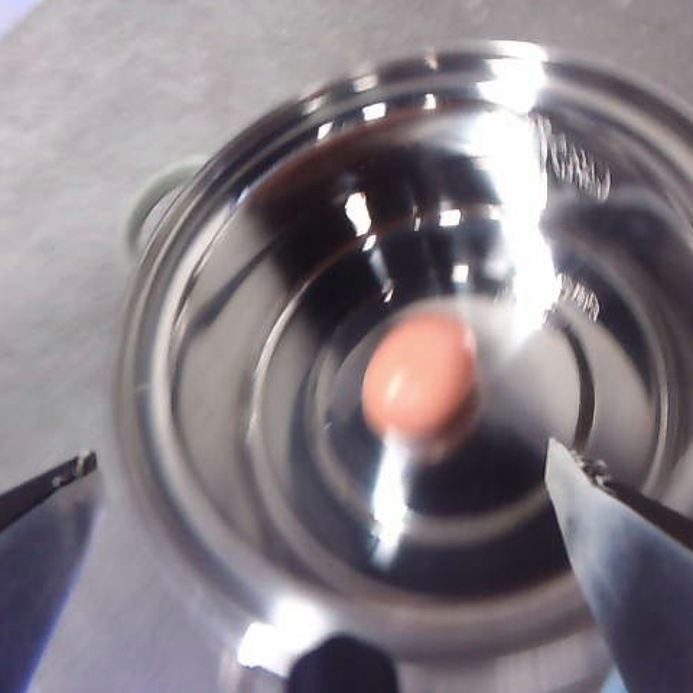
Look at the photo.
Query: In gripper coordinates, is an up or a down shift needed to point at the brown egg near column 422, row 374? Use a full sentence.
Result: In the gripper frame, the vertical direction toward the brown egg near column 422, row 374 is down.
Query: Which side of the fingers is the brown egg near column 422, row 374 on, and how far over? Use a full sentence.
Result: I need to move sideways to line up with the brown egg near column 422, row 374, and the move is 0.037 metres right.
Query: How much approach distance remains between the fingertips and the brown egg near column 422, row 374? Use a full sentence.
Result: Only counting the approach direction, the brown egg near column 422, row 374 is forward of the fingertip plane by 0.128 metres.
